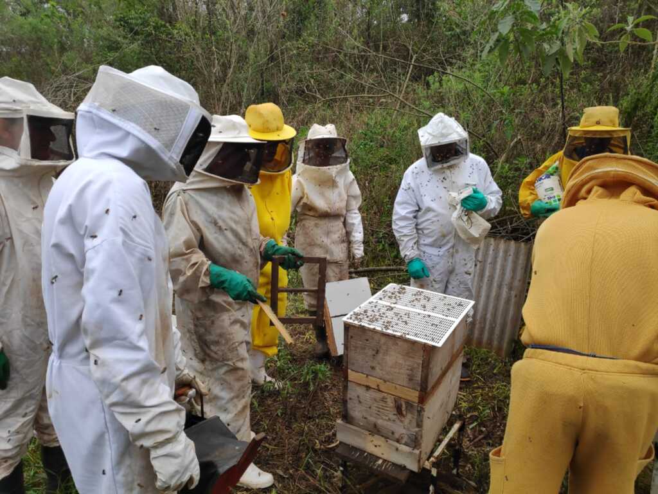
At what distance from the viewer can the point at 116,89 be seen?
1450mm

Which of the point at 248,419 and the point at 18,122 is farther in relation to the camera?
the point at 248,419

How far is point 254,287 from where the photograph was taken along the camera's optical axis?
8.92ft

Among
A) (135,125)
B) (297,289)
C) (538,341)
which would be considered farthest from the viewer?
(297,289)

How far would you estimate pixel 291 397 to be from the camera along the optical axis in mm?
3701

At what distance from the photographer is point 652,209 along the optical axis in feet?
5.84

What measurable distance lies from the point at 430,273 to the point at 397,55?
24.7ft

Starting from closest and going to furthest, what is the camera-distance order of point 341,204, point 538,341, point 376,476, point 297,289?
point 538,341
point 376,476
point 297,289
point 341,204

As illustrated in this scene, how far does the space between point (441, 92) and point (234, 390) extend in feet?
20.8

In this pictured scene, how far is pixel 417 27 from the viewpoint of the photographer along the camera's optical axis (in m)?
9.91

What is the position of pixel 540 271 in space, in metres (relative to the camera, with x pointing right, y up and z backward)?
(0.93, -0.11, -1.92)

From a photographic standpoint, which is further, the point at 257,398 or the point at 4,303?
the point at 257,398

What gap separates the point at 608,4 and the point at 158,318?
345 inches

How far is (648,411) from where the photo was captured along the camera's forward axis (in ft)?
5.36

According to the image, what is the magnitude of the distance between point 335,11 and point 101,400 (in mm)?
10554

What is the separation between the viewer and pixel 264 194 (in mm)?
3465

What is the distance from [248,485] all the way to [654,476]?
227cm

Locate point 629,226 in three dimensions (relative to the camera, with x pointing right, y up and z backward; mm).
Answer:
(1187, 83, -1719)

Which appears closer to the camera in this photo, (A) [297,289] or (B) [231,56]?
(A) [297,289]

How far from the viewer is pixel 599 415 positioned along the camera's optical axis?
1.62 meters

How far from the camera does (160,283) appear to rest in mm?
1550

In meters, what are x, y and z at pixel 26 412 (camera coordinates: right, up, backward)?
(-1.63, -0.89, -2.35)

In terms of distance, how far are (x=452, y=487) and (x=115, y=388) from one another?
224 centimetres
